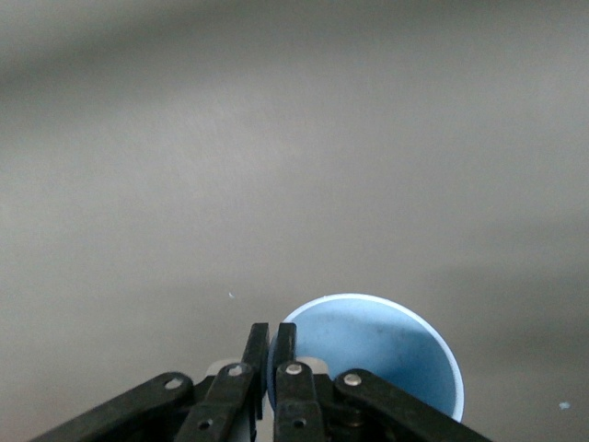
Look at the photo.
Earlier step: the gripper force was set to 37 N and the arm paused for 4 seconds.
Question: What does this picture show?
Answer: A black robot gripper is at the rim of a light-blue cup, with a plain grey surface behind it.

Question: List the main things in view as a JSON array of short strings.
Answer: ["black gripper", "light-blue cup", "grey surface"]

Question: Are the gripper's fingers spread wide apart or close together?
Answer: Close together

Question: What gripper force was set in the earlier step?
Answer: The gripper force was set to 37 N.

Question: the depth at the light-blue cup at (x=374, y=354)? Measure in meters.
Answer: 0.181 metres

